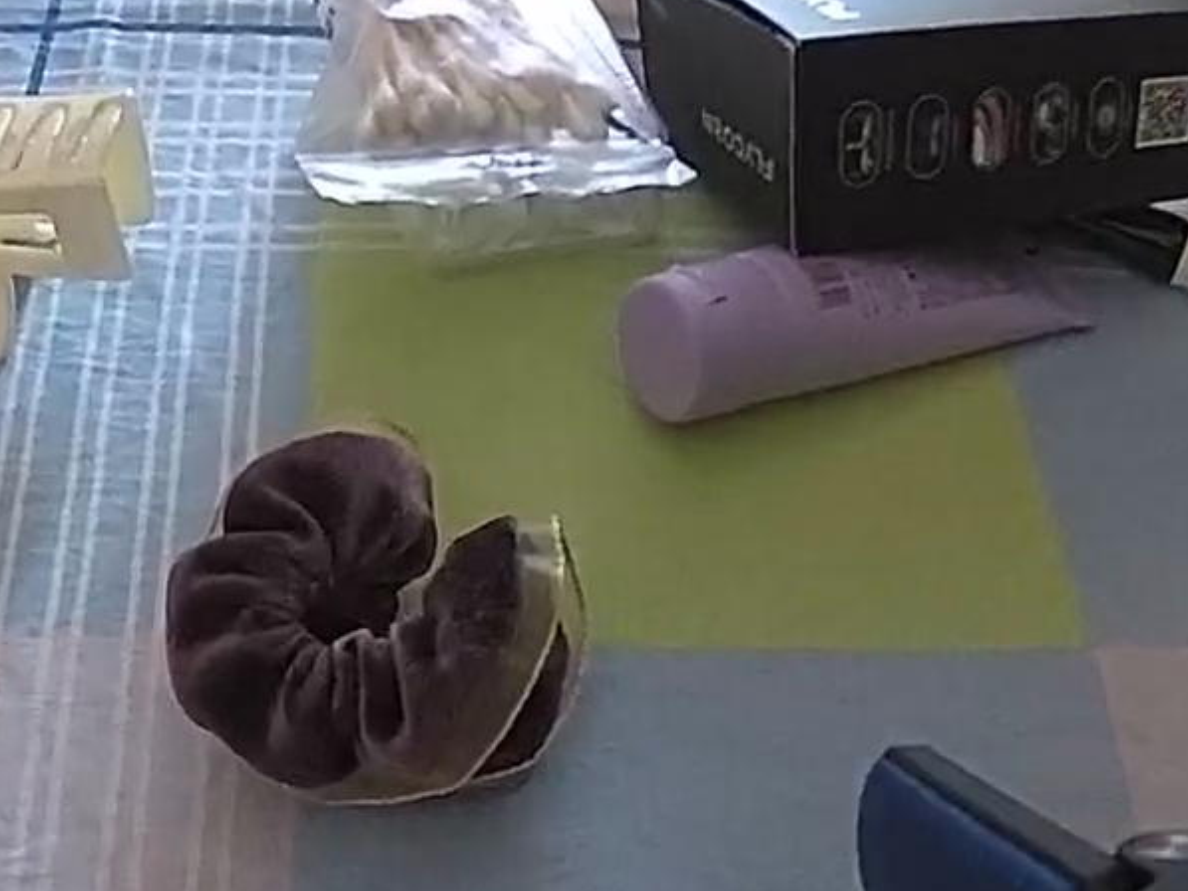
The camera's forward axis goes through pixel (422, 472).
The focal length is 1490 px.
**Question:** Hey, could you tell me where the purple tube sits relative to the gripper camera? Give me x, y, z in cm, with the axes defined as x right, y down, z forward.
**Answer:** 7.3, -1.4, 27.5

